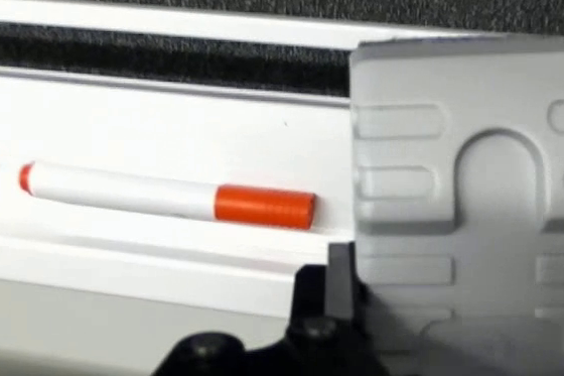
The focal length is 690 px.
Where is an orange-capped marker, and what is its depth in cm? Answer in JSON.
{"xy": [265, 207], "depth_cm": 29.8}
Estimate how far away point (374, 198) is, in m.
0.146
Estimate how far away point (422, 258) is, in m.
0.153
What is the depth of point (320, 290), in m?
0.155
